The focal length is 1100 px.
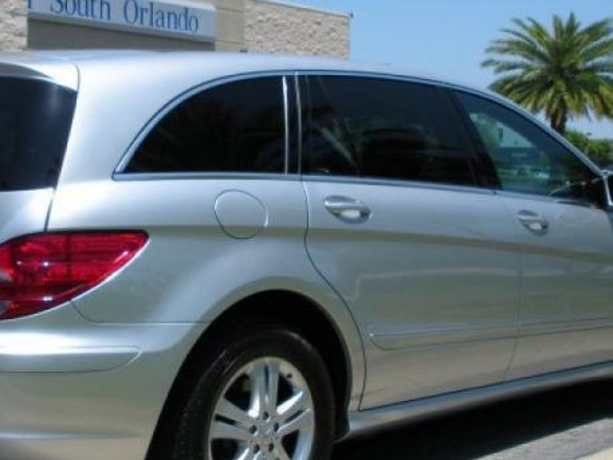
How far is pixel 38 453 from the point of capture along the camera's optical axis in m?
3.37

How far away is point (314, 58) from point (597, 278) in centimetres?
190

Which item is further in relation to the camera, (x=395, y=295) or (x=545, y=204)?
(x=545, y=204)

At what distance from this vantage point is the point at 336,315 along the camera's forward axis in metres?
4.11

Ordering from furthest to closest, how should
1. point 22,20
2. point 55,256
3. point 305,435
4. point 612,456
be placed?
point 22,20 > point 612,456 > point 305,435 > point 55,256

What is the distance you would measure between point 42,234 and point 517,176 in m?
2.64

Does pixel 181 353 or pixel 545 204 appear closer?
pixel 181 353

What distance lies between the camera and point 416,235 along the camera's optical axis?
176 inches

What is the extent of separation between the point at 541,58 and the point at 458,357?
4223cm

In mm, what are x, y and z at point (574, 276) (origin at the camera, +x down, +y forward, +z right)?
(221, 5362, 1274)

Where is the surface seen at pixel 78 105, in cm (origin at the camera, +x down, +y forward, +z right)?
(-42, 364, -76)

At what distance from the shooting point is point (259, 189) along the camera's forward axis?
3954 millimetres

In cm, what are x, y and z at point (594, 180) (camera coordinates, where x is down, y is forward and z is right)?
(-26, 576, 148)

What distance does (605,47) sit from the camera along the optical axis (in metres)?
44.5

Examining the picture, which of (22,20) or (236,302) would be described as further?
(22,20)

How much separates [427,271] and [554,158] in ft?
4.61

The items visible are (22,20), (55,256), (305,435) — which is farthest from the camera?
(22,20)

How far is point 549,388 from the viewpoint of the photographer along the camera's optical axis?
17.6ft

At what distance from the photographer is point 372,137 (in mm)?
4549

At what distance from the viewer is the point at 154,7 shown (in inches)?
836

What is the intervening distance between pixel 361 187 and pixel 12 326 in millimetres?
1567

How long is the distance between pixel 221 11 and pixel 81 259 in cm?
2014

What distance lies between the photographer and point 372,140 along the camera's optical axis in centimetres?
455
